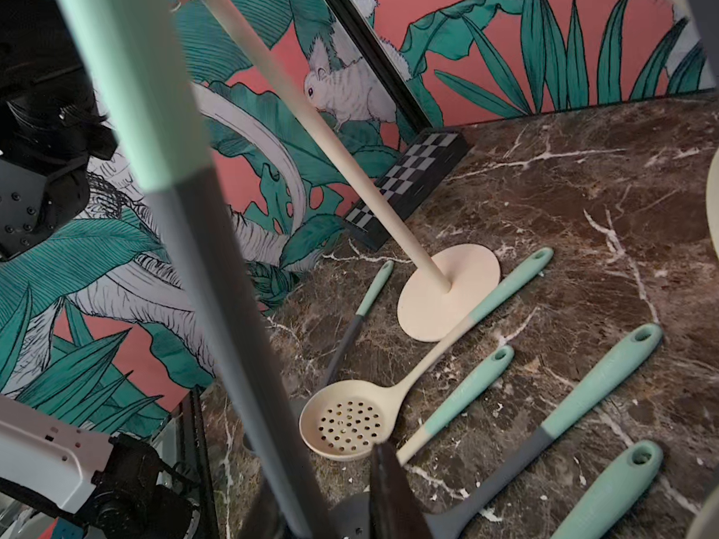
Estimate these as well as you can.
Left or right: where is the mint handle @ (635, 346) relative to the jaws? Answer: right
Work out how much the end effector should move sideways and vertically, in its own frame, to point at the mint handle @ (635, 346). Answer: right 22.8 centimetres, down 11.1 centimetres
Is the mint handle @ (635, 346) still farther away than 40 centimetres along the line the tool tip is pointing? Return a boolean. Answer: false
